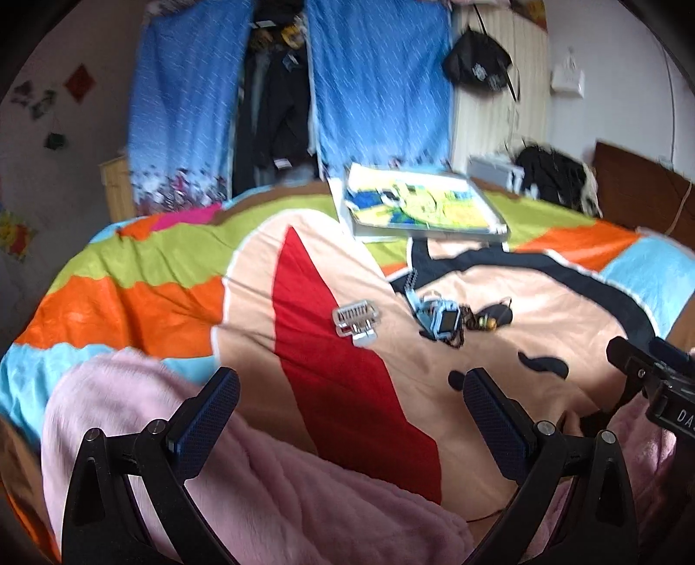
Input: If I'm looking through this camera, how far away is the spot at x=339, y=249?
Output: Looks like 47.3 centimetres.
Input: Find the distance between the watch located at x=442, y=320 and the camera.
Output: 34.1 centimetres.
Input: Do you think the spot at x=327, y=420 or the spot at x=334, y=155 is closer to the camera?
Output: The spot at x=327, y=420 is nearer.
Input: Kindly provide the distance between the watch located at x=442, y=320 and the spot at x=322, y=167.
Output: Roughly 102.2 centimetres.
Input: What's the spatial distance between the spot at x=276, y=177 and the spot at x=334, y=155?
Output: roughly 33.1 centimetres
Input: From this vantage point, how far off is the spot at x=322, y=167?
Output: Depth: 112.2 centimetres.
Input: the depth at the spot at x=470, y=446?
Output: It's 20.5 centimetres away.
